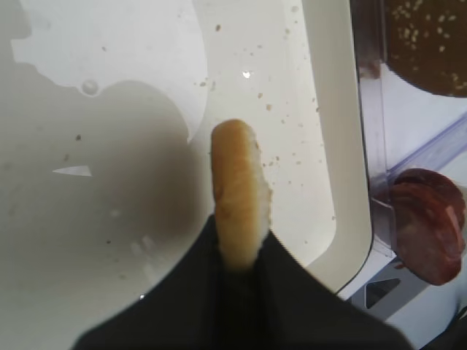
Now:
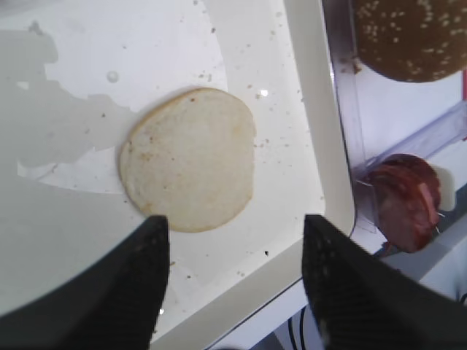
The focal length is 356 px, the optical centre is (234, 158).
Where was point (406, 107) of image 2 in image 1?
[424, 115]
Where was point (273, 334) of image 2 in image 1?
out of view
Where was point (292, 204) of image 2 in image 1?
[301, 228]
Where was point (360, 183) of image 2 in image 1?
[377, 203]
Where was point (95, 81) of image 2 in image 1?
[67, 93]
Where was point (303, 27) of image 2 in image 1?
[324, 25]
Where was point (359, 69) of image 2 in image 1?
[379, 74]
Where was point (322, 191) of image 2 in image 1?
[333, 211]
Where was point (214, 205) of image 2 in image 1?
hidden
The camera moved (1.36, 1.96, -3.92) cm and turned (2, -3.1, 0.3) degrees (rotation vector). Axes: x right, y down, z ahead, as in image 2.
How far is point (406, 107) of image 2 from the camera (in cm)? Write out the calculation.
Match in image 1: (424, 115)
Lens distortion: small
Without the rotation = (424, 115) rotated by (-2, 3.1, -0.3) degrees = (449, 125)
Parallax in x = 449 - 406 = 43 px
Pixels from centre = 449 - 234 = 215 px
Depth = (focal length * move right - pixels from centre * move ahead) / parallax = (356 * 1.36 - 215 * (-3.92)) / 43 = (484.16 - (-842.8)) / 43 = 1326.96 / 43 = 30.9 cm
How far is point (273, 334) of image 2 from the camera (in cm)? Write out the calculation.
Match in image 1: out of view, so can't triangulate
Depth by eye: about 31.3 cm
